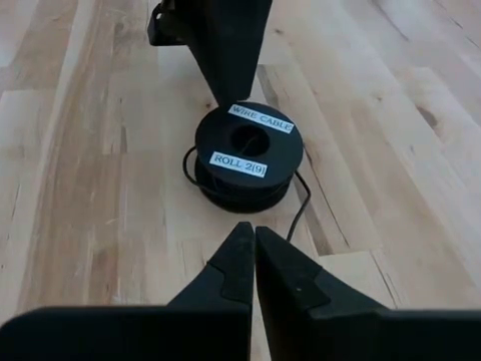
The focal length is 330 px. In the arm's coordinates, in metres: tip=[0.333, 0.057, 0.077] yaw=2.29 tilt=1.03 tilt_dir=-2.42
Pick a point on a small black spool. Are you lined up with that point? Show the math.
Small black spool: at (232, 135)
Where the gripper would land if lowered vertically: (244, 314)
Error right in the image ~ -0.005 m
Error up in the image ~ 0.096 m
Image right, in the arm's axes = (cos(yaw), sin(yaw)) = (cos(2.29), sin(2.29)) = (-0.659, 0.752)
Image up, in the arm's axes = (-sin(yaw), cos(yaw)) = (-0.752, -0.659)
Move = error right * image right + error up * image up = -0.005 * (-0.659, 0.752) + 0.096 * (-0.752, -0.659) = (-0.069, -0.067) m
Target = tip + move = (0.333, 0.057) + (-0.069, -0.067) = (0.264, -0.010) m
Length of the move = sqrt((-0.069)**2 + (-0.067)**2) = 0.096 m
Lined up (within 0.02 m)? 0.096 >= 0.02, so no
